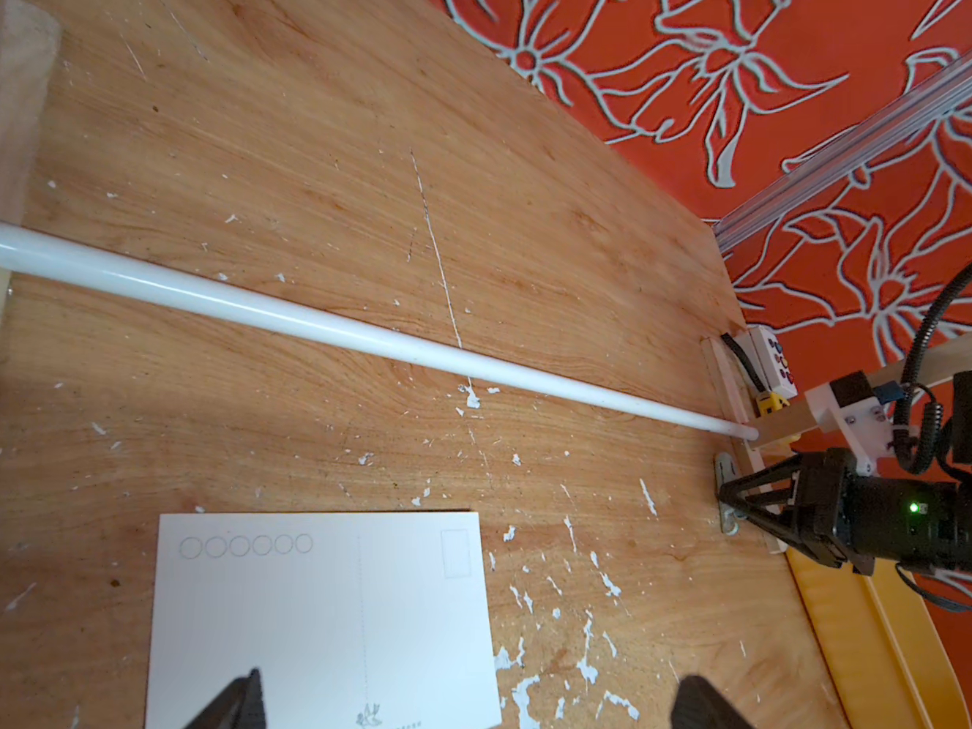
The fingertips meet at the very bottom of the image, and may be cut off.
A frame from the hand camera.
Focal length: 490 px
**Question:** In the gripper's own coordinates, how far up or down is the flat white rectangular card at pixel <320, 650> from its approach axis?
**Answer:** Down by 7.2 cm

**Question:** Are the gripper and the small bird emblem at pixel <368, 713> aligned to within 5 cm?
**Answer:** No

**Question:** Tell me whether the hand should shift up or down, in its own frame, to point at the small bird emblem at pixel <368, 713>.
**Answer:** Down

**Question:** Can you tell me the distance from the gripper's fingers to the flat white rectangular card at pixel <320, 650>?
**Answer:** 11.7 cm

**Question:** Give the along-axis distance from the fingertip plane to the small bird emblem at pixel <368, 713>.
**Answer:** 6.3 cm

